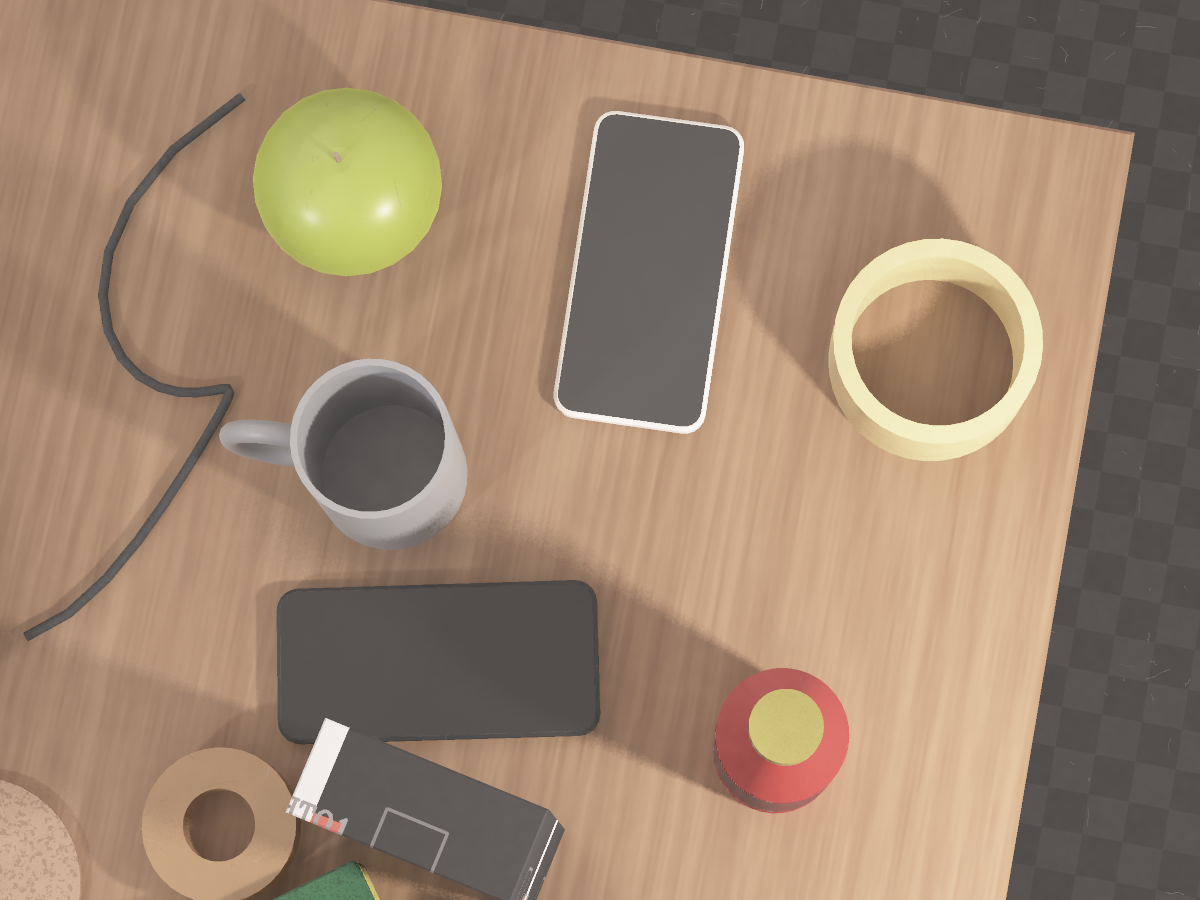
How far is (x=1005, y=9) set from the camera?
2.260 metres

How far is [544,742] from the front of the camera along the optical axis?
1.399m

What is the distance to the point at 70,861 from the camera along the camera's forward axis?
1391 mm

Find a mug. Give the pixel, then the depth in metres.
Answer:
(368, 452), 1.418 metres

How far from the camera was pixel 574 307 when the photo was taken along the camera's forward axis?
142.3 cm

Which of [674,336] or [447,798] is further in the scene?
[674,336]

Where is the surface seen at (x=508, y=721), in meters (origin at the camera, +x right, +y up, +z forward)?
(-0.041, -0.121, 1.392)

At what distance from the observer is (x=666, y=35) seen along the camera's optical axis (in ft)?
7.425

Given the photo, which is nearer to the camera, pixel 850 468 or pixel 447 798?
pixel 447 798

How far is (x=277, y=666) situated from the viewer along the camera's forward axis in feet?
4.595

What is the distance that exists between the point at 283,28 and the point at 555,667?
0.325 meters

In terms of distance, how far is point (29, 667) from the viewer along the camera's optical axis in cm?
141.0

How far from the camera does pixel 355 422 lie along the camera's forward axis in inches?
55.93

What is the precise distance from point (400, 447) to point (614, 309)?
0.116 meters

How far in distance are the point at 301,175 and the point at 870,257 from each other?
264mm

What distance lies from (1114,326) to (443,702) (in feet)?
3.131

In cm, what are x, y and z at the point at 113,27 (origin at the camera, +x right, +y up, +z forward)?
(-22.7, 19.7, 145.8)

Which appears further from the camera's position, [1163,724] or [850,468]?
[1163,724]
